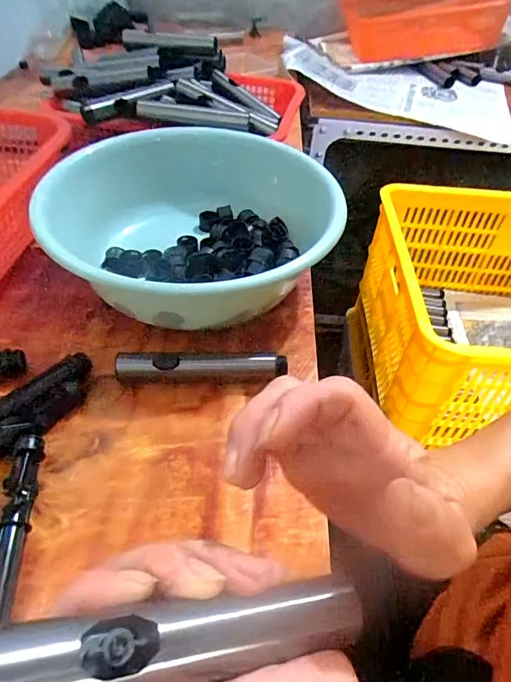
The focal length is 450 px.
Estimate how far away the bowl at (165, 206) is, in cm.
48.7
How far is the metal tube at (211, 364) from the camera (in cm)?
40.2
